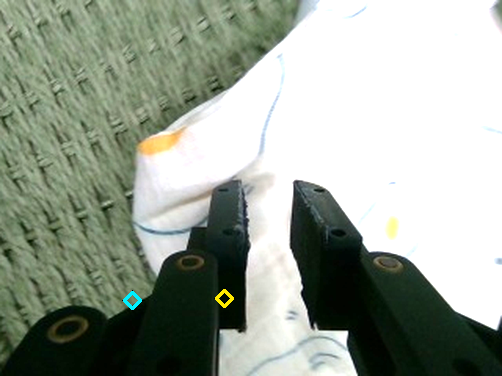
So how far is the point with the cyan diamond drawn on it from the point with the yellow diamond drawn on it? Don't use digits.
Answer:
Seven centimetres.
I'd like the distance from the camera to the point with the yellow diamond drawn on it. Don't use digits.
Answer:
Eight centimetres.
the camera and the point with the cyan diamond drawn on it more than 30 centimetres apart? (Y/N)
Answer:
N.
